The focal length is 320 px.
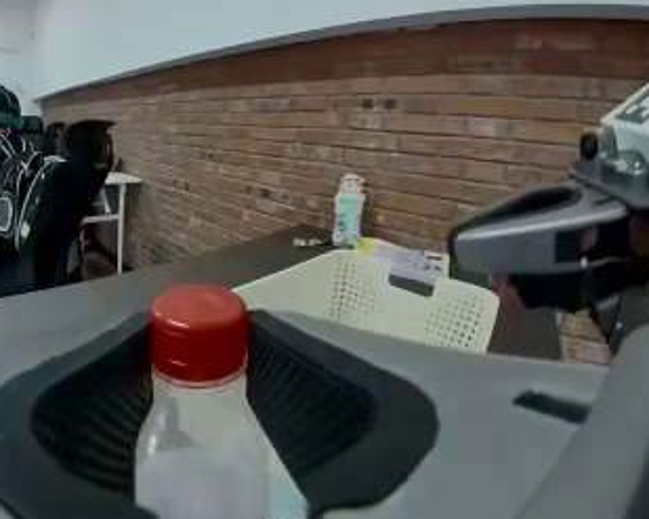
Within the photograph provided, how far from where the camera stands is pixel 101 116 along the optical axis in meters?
1.831

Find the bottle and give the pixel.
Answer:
(200, 465)

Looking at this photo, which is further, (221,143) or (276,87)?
(221,143)

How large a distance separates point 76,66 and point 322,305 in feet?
8.941

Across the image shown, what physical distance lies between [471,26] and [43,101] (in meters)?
4.587

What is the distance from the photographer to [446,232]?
39.26 inches

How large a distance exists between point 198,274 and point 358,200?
20.52 inches

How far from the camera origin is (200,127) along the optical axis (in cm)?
134.9

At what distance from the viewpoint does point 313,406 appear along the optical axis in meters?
0.087

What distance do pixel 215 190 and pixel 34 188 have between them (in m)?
0.801

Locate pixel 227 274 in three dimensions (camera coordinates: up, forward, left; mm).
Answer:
(-40, 727, 215)

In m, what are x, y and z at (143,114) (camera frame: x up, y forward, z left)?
(0.847, 1.546, 1.047)

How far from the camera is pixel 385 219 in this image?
107.4 cm

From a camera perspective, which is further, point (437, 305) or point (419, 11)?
point (419, 11)

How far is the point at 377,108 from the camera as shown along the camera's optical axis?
3.209ft

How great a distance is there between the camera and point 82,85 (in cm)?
169.3

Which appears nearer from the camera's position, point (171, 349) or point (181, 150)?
point (171, 349)

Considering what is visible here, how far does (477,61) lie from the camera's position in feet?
2.669
